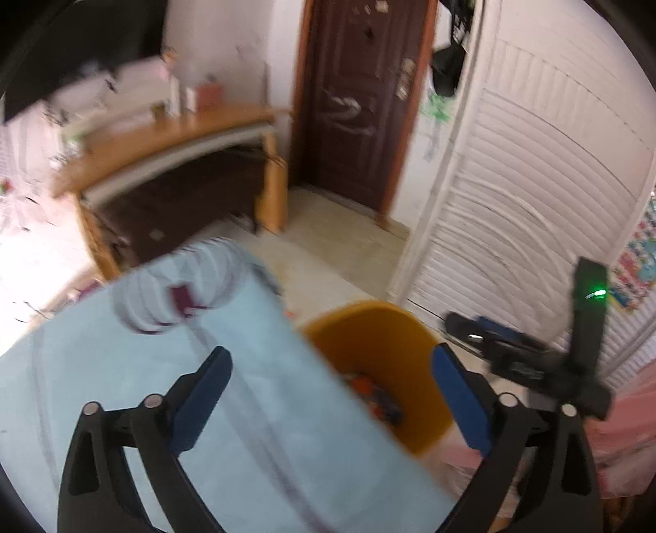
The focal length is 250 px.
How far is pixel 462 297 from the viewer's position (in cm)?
79.7

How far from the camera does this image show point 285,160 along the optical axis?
1.77m

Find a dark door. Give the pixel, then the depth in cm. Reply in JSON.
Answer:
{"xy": [357, 107], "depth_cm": 133.0}

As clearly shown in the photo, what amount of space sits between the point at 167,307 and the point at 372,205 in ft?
5.51

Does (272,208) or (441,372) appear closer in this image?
(441,372)

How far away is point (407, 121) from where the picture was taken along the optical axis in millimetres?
1189

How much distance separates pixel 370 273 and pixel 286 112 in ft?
3.21

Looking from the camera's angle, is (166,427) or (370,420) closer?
(166,427)

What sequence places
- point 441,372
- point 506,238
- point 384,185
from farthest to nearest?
point 384,185, point 506,238, point 441,372

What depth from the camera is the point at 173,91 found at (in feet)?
2.99

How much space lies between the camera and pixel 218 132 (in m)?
0.86

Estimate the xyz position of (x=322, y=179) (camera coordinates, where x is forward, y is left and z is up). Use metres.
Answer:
(1.817, 0.057, 0.758)

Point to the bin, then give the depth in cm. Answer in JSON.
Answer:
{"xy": [381, 349], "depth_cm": 42.5}

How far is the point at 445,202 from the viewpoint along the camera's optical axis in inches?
16.77

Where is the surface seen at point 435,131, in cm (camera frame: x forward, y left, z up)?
(112.9, -58.6, 81.5)

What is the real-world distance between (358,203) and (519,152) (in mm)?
1285

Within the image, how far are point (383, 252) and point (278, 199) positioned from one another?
0.69 m

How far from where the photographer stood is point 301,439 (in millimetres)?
137

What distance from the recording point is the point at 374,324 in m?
0.39
